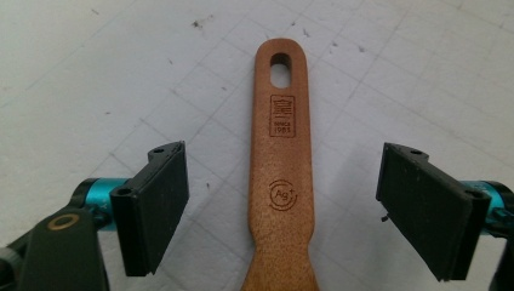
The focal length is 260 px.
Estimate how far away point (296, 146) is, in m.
0.11
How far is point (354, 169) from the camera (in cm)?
11.5
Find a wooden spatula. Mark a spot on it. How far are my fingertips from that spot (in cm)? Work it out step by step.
Where the fingertips would meet: pixel (279, 162), depth ≈ 11.4 cm
Wooden spatula: pixel (280, 211), depth ≈ 9.9 cm
Forward = object depth - fingertip depth = 9.9 - 11.4 = -1.5 cm
Right of the fingertips ≈ -0.1 cm
Down from the fingertips ≈ 1.8 cm
Straight-line distance = sqrt(forward^2 + right^2 + down^2) = sqrt((-1.5)^2 + (-0.1)^2 + 1.8^2) = 2.3 cm
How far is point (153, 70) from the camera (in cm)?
13.1
